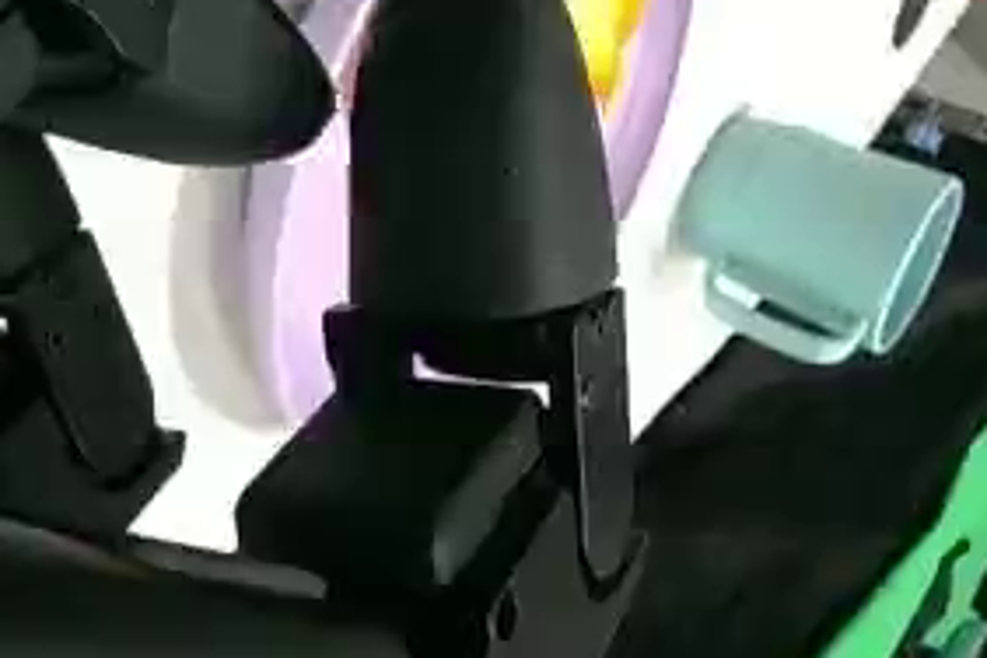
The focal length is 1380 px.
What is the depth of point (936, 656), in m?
1.375
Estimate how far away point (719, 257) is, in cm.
56.6
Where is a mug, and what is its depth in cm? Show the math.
Pixel: (820, 236)
Opposite edges: (774, 347), (841, 145)
Span in pixels = √((841 - 774)² + (347 - 145)²) = 213 px
Actual span ≈ 8.7 cm
Distance = focal length · actual span / span in pixels = 1380 · 8.7 / 213 = 56.4 cm
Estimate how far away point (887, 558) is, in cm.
98.3
